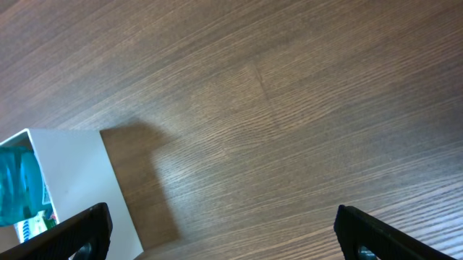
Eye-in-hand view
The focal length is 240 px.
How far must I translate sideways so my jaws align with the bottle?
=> 20.3 cm to the left or so.
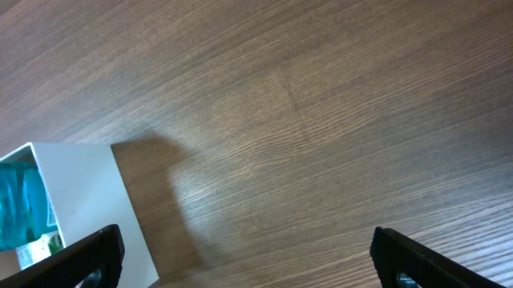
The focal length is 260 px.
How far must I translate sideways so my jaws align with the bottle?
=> 20.3 cm to the left or so.
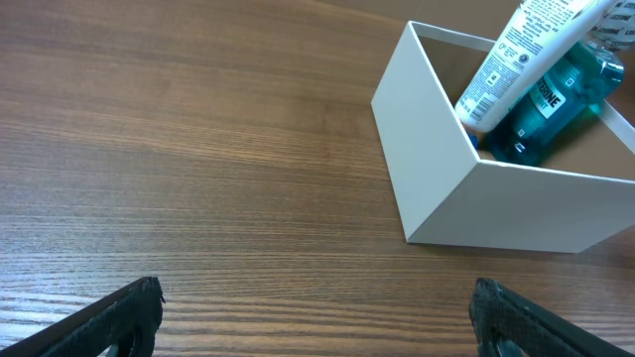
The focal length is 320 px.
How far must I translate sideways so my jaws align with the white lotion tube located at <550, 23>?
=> 19.7 cm to the right or so.
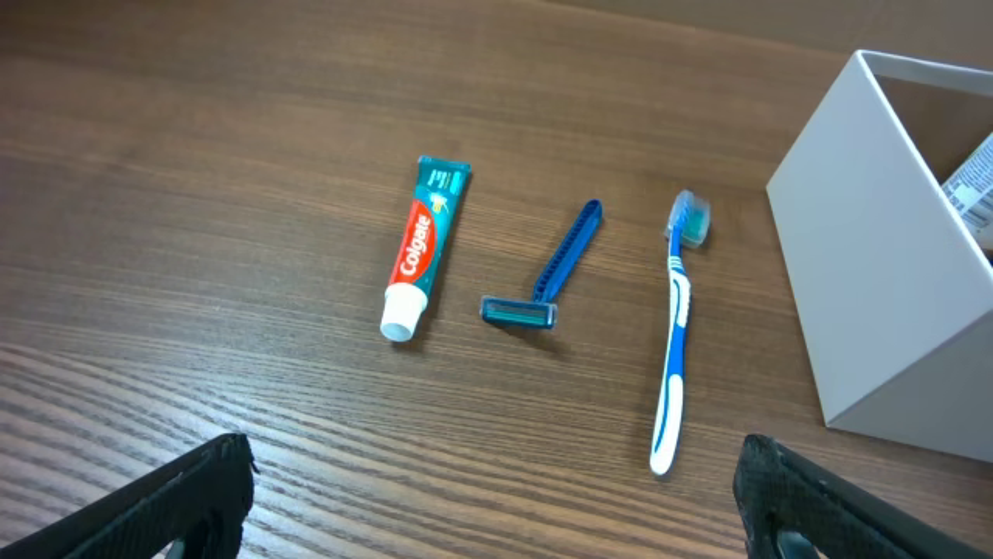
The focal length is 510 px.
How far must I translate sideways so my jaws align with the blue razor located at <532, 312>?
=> 1.8 cm to the right or so.
